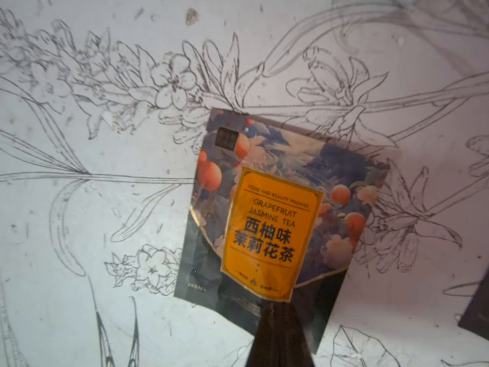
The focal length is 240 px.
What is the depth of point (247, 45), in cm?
10.2
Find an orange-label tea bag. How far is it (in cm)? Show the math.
Pixel: (273, 208)
Edge pixels: (249, 290), (283, 180)
Span in the image = √((283 - 249)² + (290 - 180)²) = 115 px
Real span ≈ 5.2 cm
Distance from the camera = focal length · real span / span in the image = 240 · 5.2 / 115 = 10.9 cm
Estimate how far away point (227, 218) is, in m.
0.109
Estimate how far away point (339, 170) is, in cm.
10.3
